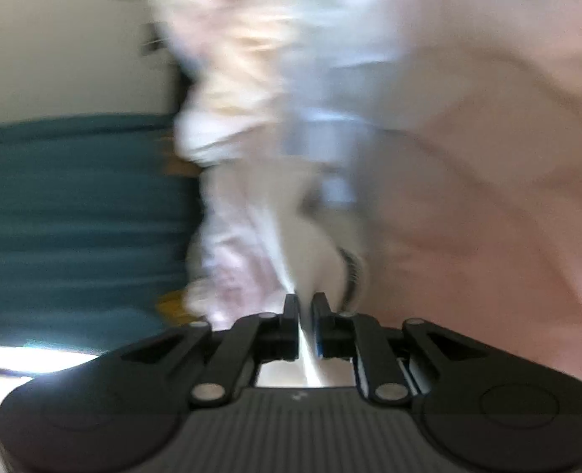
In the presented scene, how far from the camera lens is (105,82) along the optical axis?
1262 mm

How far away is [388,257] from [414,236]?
0.029 meters

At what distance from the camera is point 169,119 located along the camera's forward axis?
1589mm

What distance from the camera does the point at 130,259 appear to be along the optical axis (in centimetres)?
143.0

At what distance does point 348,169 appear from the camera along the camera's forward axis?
0.278 m

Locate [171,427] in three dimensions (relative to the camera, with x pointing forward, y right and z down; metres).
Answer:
(0.046, -0.022, 0.034)

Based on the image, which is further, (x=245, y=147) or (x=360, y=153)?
(x=245, y=147)

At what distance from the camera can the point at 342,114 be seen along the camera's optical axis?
0.278 m

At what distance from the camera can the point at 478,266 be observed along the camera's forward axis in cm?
16.4

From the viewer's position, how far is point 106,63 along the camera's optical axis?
116.5 cm

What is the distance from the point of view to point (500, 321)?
14.7cm

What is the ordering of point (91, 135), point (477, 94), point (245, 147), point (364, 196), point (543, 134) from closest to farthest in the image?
1. point (543, 134)
2. point (477, 94)
3. point (364, 196)
4. point (245, 147)
5. point (91, 135)

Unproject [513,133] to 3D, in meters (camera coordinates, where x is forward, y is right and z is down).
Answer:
(0.132, 0.121, -0.056)

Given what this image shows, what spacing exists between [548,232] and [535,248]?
0.012 meters

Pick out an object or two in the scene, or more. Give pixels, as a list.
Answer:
- white garment (325,257)

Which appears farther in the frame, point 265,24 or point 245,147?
point 245,147

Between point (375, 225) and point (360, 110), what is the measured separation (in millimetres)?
101

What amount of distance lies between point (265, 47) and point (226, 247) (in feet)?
1.168
